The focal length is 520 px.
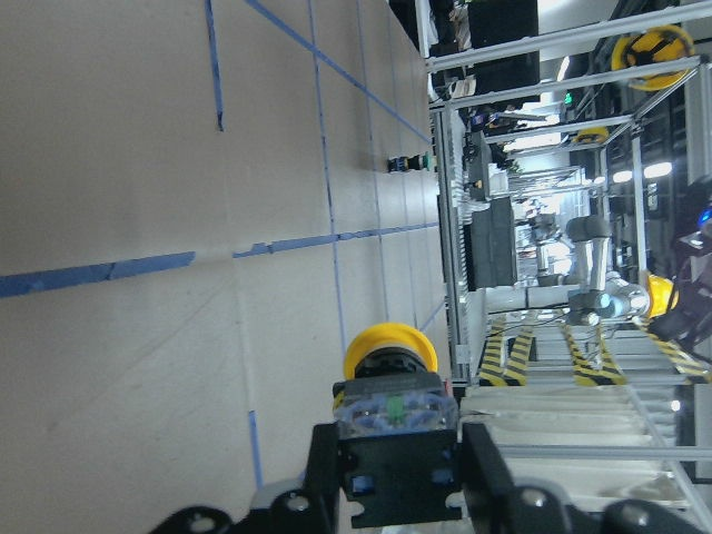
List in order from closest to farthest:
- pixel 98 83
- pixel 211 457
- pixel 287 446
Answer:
pixel 98 83, pixel 211 457, pixel 287 446

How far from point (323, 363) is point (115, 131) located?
36.9 centimetres

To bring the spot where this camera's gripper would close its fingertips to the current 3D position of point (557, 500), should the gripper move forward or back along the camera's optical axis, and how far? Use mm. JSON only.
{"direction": "back", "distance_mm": 48}

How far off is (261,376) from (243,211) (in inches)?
5.86

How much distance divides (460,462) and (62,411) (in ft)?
0.712

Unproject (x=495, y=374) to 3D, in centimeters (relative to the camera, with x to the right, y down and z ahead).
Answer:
(60.3, 46.5, 228.0)

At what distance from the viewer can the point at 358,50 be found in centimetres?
86.7

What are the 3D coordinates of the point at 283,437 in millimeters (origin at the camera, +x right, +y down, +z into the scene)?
(-73, 162, 496)

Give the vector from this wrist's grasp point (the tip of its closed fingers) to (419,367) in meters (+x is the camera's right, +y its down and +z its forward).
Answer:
(0.010, -0.021, 0.030)

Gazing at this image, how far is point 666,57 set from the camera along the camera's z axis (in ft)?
6.374

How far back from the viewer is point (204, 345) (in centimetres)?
38.6

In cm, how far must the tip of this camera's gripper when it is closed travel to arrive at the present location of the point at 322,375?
45.2

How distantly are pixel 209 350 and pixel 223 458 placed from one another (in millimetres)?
85

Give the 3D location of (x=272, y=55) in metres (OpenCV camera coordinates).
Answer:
(-0.091, -0.224, 0.540)

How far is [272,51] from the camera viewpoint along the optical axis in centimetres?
54.0

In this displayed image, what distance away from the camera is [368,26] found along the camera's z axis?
37.23 inches

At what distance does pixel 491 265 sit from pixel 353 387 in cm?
215.4

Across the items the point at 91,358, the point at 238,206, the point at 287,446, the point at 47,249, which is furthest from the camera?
the point at 287,446

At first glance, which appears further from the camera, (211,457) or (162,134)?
(211,457)

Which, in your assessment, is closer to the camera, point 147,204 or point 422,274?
point 147,204

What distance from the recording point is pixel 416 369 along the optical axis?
7.34 inches

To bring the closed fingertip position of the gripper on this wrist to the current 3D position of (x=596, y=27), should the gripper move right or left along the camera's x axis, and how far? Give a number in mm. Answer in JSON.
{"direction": "right", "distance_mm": 628}

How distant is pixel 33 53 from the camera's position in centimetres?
26.4

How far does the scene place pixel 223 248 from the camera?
0.421 meters

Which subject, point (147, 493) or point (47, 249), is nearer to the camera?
point (47, 249)

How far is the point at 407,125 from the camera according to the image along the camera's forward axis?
1.234 meters

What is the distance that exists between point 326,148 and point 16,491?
1.721ft
